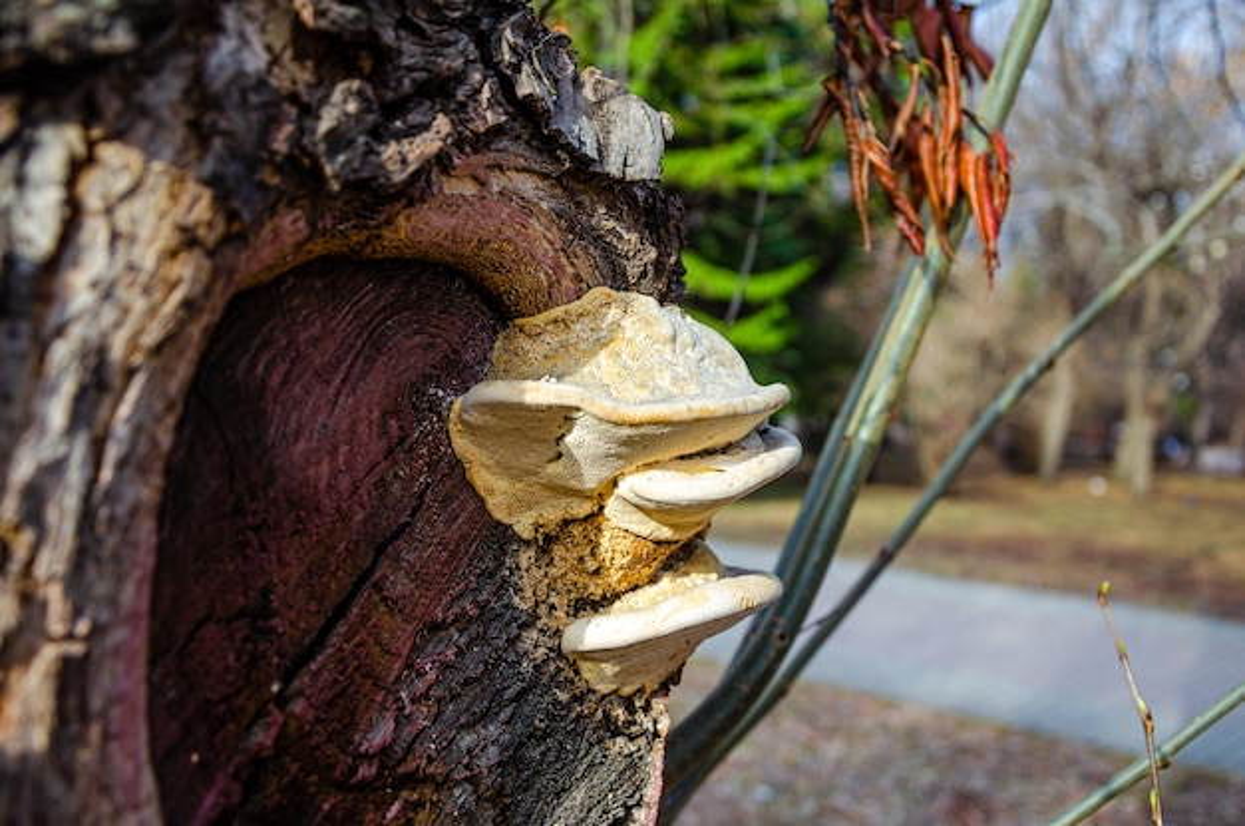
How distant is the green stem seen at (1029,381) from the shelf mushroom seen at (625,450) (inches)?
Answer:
13.4 inches
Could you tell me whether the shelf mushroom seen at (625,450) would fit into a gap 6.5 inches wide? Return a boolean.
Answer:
true
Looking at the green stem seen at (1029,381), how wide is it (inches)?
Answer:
0.4 inches
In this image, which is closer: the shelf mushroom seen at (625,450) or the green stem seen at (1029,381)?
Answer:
the shelf mushroom
